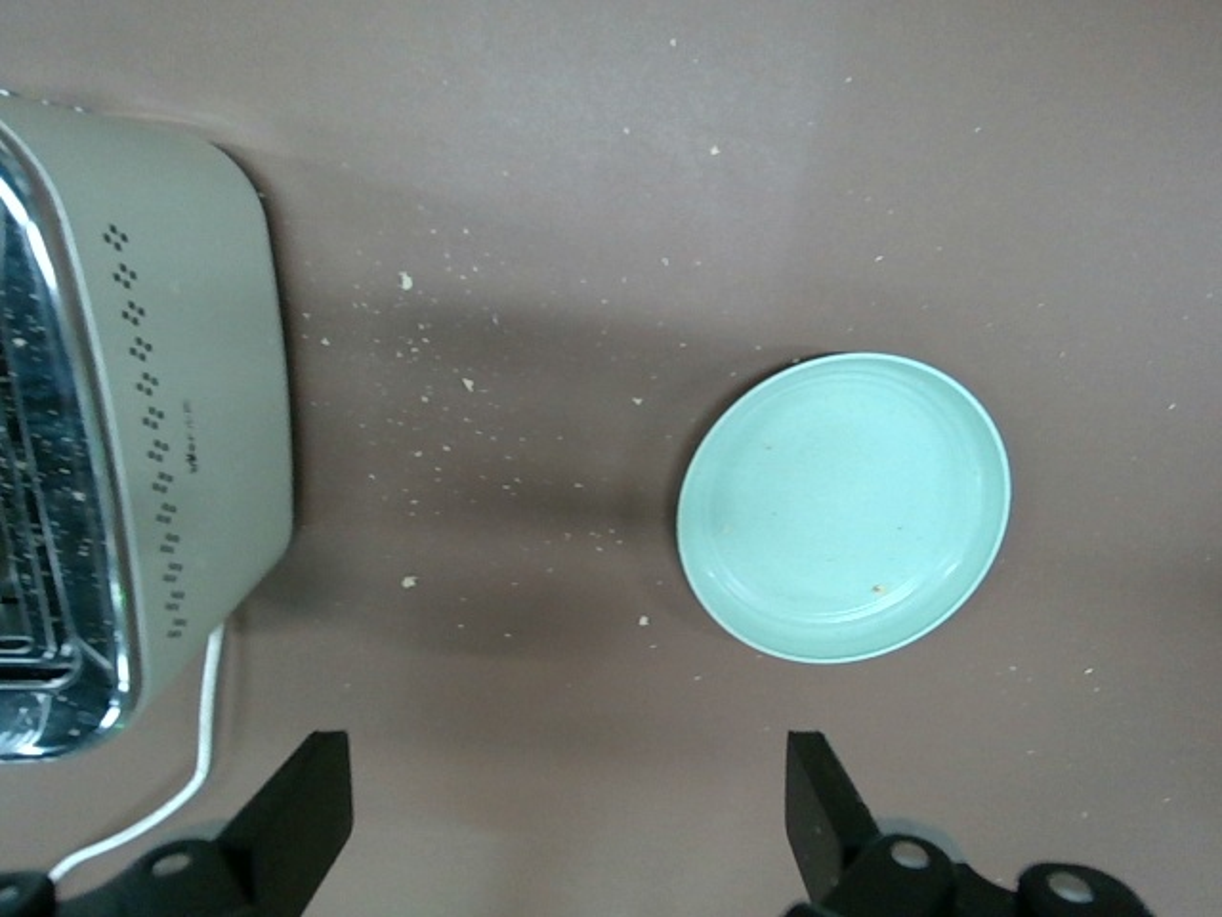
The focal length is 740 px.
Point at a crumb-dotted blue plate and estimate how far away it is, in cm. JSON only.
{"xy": [846, 495], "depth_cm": 45.7}
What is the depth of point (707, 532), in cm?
45.6
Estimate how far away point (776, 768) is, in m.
0.529
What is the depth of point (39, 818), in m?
0.520
